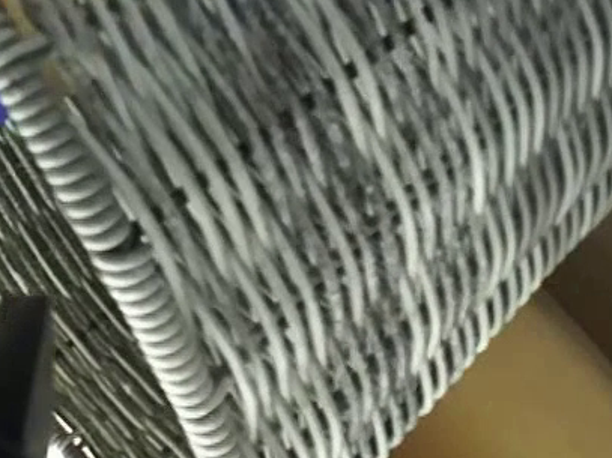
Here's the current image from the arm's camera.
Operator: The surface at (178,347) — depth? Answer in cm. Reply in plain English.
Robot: Along the camera's viewing axis, the surface at (178,347) is 18.6 cm out.
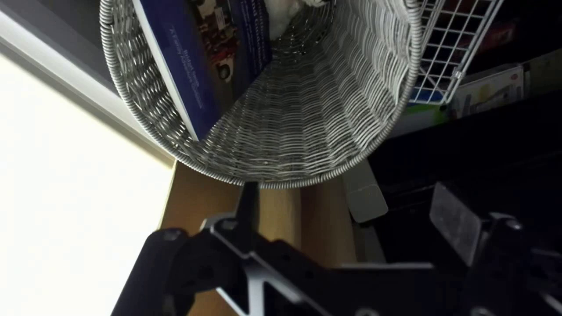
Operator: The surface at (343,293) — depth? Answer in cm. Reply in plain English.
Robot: Along the camera's viewing axis, the surface at (343,293) is 7.5 cm out.
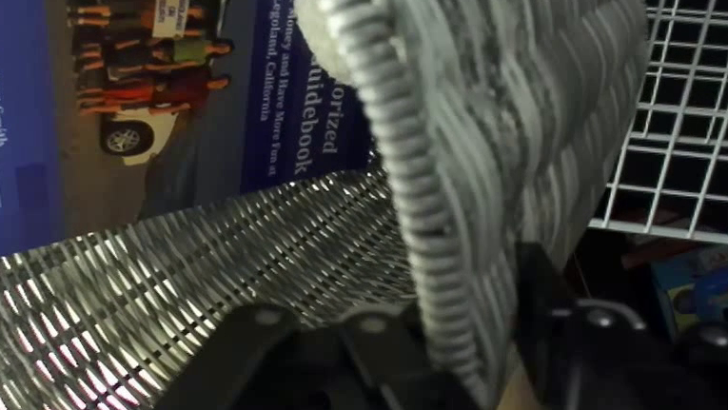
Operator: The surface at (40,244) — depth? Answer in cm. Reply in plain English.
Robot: Along the camera's viewing axis, the surface at (40,244) is 26.5 cm out.
